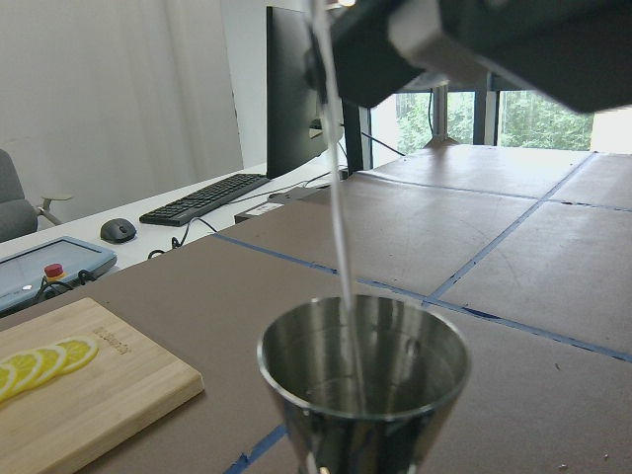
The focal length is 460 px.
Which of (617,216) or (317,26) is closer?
(317,26)

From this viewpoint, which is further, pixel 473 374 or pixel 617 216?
pixel 617 216

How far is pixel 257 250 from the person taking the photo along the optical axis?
68.2 cm

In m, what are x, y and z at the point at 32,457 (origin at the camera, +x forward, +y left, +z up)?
(0.319, 0.199, -0.153)

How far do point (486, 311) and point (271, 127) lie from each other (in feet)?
1.89

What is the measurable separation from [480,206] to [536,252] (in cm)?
19.4

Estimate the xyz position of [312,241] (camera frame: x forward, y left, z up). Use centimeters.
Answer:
(69.7, 0.6, -0.3)

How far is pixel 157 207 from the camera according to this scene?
1.27 m

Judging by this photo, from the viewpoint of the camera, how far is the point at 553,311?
46.6cm

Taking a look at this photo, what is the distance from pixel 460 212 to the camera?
0.76 metres

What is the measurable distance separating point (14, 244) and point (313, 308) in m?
1.15

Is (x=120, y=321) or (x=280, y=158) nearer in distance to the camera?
(x=120, y=321)

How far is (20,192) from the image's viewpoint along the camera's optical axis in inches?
81.84

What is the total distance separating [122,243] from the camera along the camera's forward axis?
1050 millimetres

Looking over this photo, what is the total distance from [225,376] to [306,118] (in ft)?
2.42

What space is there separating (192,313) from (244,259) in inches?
5.85

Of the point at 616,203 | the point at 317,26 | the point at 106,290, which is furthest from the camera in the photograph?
the point at 616,203

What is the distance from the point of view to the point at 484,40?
0.12m

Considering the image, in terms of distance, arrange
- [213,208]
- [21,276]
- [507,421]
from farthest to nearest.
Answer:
[213,208]
[21,276]
[507,421]

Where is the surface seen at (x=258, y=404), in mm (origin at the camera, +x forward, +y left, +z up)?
(376, 48, -135)

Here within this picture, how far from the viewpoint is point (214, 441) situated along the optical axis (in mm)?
343

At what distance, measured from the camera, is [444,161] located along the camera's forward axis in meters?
1.09

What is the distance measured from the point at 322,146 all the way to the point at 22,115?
70.23 inches
